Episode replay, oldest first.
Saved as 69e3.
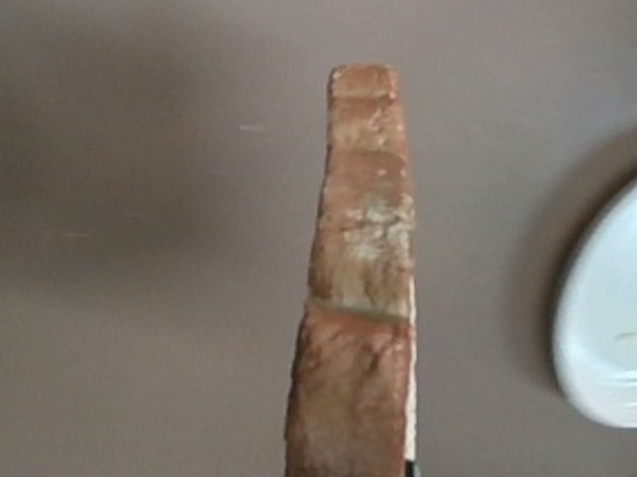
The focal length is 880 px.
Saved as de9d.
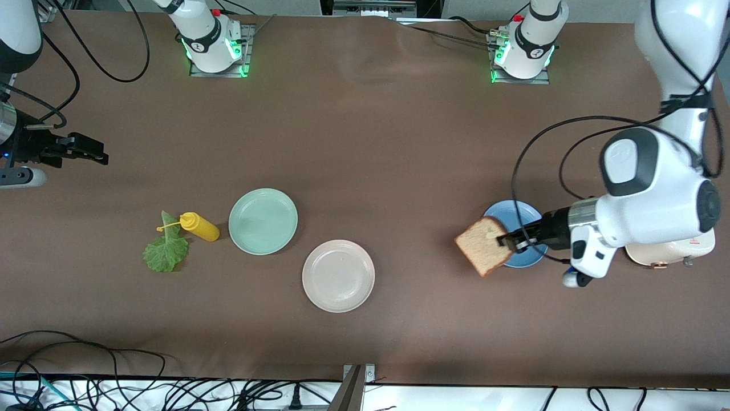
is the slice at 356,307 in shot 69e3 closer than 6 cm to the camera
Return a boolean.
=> False
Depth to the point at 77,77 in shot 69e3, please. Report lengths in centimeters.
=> 37.1
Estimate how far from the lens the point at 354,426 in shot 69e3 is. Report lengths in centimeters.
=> 12.9
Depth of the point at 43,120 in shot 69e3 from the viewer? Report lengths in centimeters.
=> 37.4
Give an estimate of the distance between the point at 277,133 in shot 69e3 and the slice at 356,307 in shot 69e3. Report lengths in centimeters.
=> 28.1
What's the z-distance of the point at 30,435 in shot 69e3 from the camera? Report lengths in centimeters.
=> 44.2
